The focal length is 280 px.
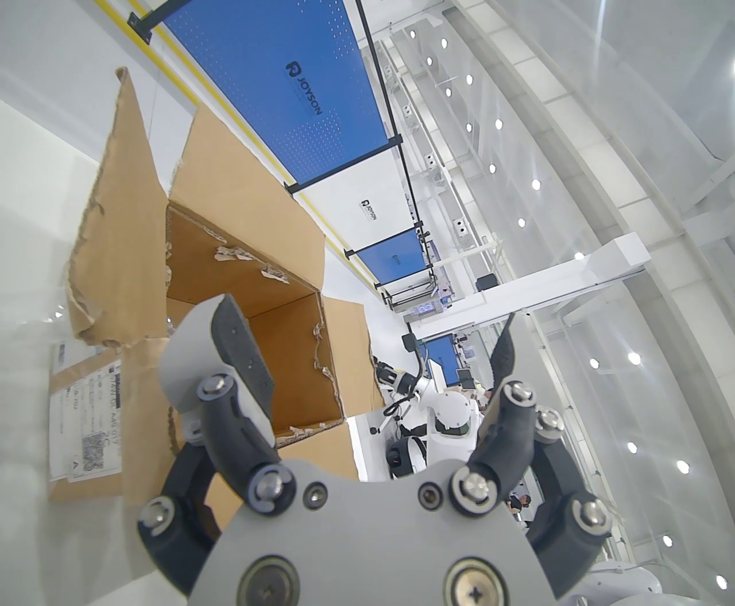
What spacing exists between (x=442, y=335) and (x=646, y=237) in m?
3.750

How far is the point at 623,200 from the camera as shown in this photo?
13.973 feet

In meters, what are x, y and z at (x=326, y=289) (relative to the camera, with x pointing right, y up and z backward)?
(-0.494, 0.142, -2.865)

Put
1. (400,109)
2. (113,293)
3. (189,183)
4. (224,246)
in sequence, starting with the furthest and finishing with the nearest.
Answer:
(400,109) > (224,246) > (189,183) > (113,293)

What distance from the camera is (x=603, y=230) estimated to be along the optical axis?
4.752 metres

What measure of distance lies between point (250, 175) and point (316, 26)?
1.846 meters

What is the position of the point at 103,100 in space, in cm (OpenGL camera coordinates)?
(-112.3, 83.8, -102.1)

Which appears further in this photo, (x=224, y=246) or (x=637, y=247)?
(x=637, y=247)

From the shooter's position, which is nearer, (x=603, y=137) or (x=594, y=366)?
(x=603, y=137)

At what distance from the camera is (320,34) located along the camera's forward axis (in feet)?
5.021

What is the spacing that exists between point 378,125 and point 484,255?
5.185 metres

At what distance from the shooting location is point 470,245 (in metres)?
6.669

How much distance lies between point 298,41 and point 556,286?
5010 mm

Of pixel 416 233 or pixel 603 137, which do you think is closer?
pixel 416 233

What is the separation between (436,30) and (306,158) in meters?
7.356

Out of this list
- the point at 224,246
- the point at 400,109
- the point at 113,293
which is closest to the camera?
the point at 113,293

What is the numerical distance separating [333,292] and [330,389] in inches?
102.05

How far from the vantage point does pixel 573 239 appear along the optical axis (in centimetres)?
526.1

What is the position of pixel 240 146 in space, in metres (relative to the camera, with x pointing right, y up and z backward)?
(-0.165, 0.193, -0.328)

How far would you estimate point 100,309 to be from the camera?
4.56 inches

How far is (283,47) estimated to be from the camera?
1553mm

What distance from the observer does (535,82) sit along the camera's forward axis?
514.4cm

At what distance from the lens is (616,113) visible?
418.4cm
